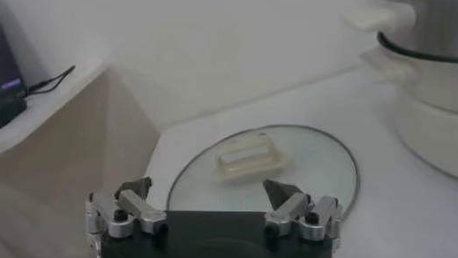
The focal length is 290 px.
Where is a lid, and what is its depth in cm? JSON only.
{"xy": [306, 151], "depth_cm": 44.8}
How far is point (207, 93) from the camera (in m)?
0.68
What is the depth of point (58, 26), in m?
0.65
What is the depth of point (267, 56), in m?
0.62
